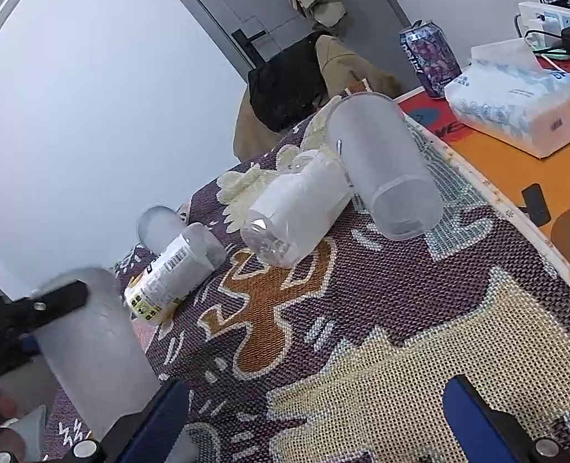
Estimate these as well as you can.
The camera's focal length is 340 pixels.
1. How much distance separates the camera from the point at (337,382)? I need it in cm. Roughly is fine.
19
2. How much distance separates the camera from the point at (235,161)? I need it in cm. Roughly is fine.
186
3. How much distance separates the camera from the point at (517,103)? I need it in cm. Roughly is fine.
21
